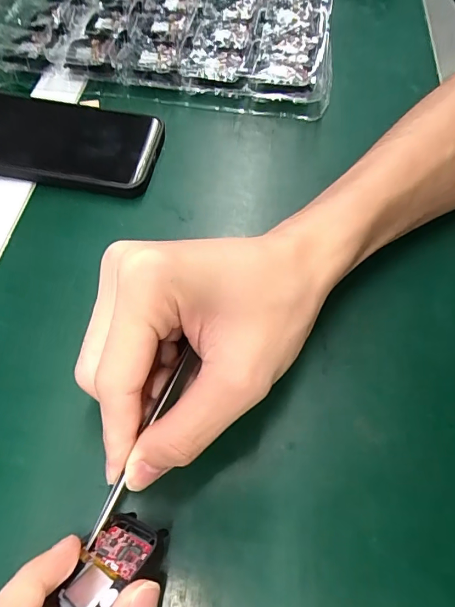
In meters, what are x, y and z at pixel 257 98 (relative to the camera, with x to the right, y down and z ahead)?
(0.022, -0.161, 0.341)

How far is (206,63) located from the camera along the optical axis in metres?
0.351

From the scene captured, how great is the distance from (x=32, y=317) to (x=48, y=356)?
28mm

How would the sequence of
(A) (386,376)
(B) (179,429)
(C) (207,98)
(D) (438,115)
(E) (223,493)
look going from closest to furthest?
(B) (179,429) → (E) (223,493) → (A) (386,376) → (D) (438,115) → (C) (207,98)

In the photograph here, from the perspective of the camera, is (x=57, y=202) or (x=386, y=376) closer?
(x=386, y=376)

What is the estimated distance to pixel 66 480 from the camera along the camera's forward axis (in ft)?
0.626

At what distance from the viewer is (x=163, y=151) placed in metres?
0.317

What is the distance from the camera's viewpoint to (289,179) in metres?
0.315

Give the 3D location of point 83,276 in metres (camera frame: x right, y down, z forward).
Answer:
(-0.088, -0.016, 0.253)

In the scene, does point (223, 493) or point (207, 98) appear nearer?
point (223, 493)

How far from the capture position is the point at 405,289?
266mm

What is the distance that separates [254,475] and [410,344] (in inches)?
4.50

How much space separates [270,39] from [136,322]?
31.7 centimetres

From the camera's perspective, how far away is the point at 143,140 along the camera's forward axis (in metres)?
0.307

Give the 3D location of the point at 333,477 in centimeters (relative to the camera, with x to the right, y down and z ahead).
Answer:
(5.0, 8.3, 20.2)

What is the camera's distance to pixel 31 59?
0.341 meters

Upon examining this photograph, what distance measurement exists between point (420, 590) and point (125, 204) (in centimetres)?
26.4

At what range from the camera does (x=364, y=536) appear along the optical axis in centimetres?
18.9

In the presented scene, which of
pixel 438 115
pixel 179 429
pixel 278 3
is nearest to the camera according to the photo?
pixel 179 429

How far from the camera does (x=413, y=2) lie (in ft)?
1.556

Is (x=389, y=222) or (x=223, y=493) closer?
(x=223, y=493)

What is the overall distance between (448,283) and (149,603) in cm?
23.7

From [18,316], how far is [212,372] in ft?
0.439
